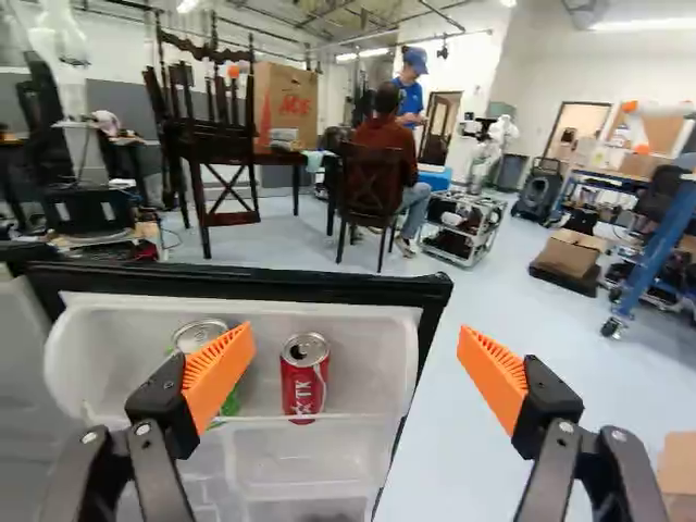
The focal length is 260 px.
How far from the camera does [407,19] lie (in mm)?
5962

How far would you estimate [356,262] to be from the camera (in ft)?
7.131

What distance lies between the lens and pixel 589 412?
3.671ft

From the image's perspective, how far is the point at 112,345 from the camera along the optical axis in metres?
0.297

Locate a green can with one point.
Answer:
(203,340)

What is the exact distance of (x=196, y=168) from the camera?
5.487 feet

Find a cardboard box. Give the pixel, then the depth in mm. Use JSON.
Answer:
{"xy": [571, 256], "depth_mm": 2239}

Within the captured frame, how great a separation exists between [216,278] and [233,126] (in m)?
1.833

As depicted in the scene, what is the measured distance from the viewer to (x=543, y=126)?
6.028 meters

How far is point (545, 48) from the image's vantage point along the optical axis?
5.471m

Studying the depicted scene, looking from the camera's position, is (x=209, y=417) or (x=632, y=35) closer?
(x=209, y=417)

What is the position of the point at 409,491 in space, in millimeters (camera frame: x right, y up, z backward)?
(155, -677, -791)

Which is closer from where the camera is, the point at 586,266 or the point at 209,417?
the point at 209,417

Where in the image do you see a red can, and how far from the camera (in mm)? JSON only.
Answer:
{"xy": [306, 376], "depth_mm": 276}

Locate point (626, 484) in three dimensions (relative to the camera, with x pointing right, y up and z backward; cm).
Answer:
(8.8, -7.0, -8.0)

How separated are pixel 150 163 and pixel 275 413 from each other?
10.302 feet

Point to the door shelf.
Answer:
[364, 411]

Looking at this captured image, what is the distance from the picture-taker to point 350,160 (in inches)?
70.51

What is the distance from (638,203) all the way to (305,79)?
3.488 m

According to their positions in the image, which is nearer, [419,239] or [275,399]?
[275,399]

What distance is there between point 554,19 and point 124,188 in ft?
26.812
